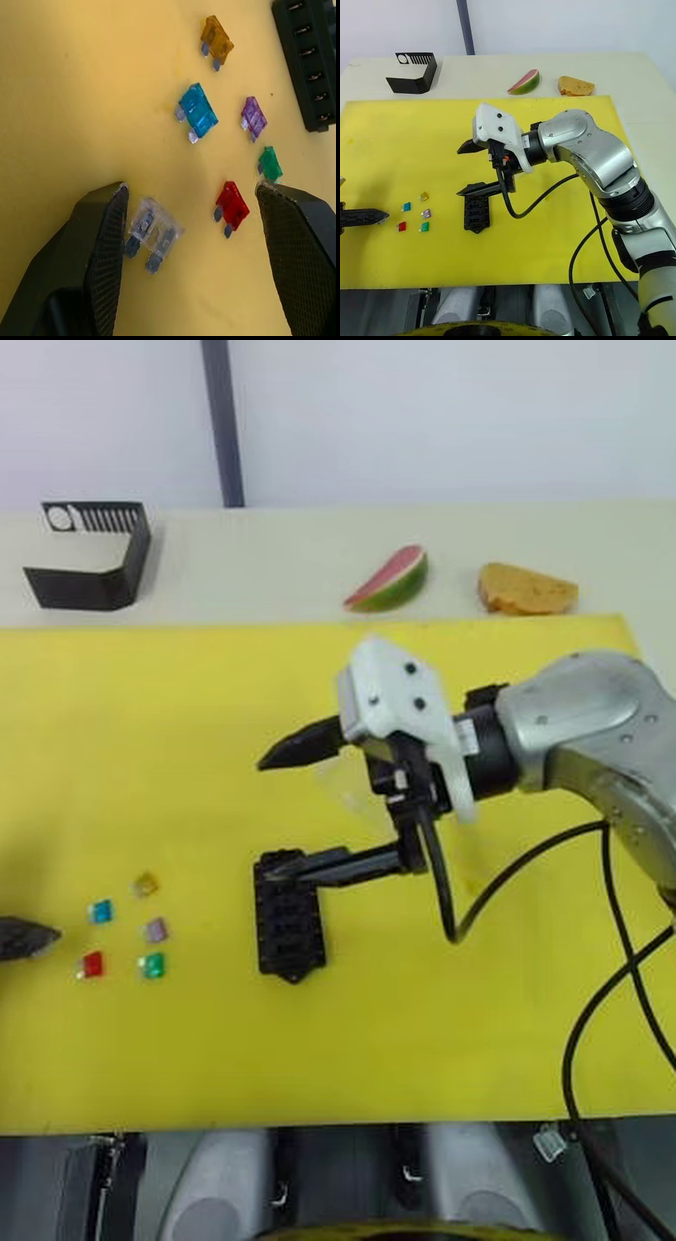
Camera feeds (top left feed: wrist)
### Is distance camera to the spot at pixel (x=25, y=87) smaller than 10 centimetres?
yep

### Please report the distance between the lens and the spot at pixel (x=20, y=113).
I'd estimate 7.6 centimetres.

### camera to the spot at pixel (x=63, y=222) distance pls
8.2 centimetres, roughly.

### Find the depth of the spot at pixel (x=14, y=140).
Around 7.5 centimetres.

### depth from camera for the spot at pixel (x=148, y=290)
Close to 10.0 centimetres.

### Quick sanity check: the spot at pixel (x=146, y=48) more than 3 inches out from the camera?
yep

